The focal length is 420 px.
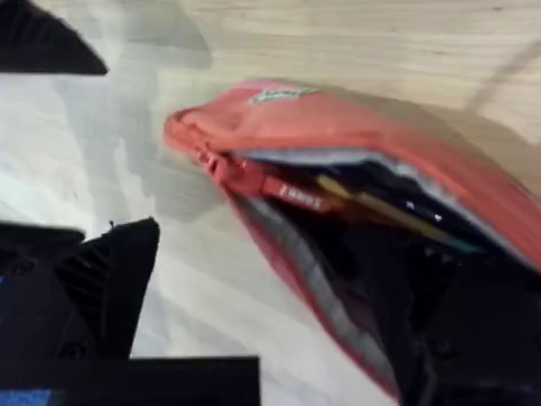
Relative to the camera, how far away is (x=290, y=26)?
27.6 cm

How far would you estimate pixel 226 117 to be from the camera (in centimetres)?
23.0

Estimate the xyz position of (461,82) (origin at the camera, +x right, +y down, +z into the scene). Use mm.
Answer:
(100, -63, 226)

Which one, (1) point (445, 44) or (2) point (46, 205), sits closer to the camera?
(1) point (445, 44)

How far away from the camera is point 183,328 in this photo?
1.302 ft

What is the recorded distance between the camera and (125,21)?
36.5cm

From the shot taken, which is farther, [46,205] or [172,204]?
[46,205]

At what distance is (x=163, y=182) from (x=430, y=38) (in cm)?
24.2

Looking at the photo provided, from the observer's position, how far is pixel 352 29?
0.831 ft

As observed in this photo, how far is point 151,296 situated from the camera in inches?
16.41

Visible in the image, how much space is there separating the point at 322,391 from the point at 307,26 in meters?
0.256

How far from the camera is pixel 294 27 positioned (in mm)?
275

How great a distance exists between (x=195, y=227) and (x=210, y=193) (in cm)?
3.8

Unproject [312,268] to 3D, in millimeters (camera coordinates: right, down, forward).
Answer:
(20, 32, 207)

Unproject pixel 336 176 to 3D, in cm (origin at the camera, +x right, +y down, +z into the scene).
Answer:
(3.2, -1.3, 20.6)

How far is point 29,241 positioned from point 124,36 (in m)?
0.221

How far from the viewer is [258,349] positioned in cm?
34.5

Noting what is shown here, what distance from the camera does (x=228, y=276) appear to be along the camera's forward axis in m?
0.350

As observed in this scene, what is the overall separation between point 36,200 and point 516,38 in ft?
1.711

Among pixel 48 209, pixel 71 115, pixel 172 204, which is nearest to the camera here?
pixel 172 204

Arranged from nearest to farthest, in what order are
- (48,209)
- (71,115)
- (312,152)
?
1. (312,152)
2. (71,115)
3. (48,209)

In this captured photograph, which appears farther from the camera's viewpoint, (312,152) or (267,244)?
(267,244)
